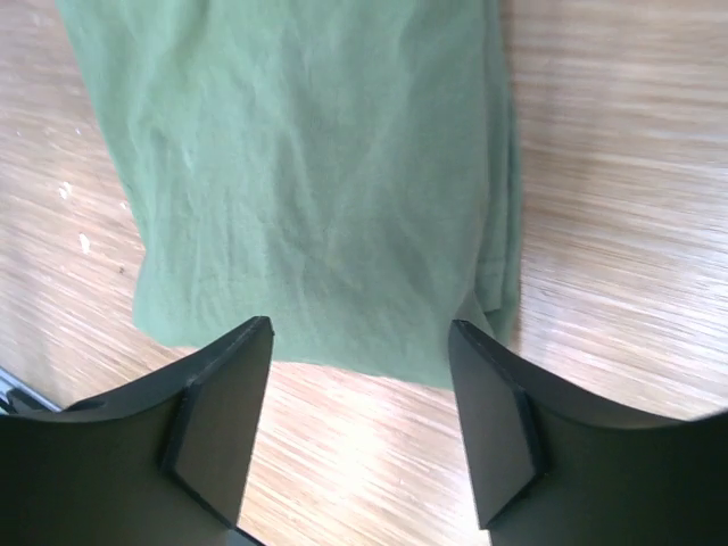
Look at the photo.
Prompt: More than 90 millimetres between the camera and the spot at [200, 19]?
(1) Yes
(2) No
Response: (1) Yes

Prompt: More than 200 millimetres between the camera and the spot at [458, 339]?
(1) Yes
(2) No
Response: (2) No

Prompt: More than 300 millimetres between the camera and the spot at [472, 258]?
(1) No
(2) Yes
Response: (1) No

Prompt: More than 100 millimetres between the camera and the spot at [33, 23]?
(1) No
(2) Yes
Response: (2) Yes

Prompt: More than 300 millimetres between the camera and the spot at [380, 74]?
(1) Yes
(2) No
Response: (2) No

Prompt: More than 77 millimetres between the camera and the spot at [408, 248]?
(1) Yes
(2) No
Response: (1) Yes

